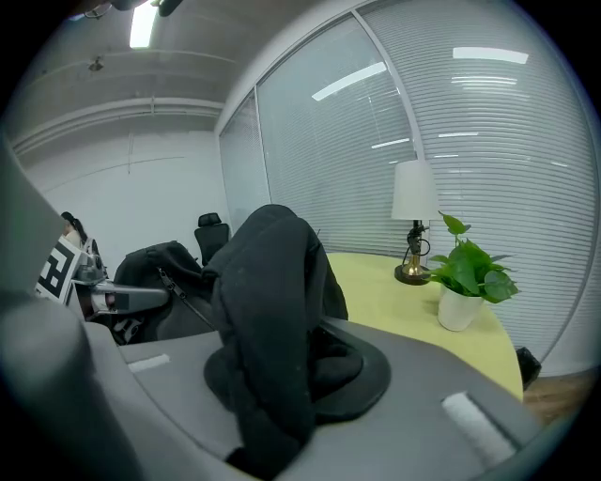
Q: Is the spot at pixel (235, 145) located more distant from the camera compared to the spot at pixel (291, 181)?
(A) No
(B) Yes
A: B
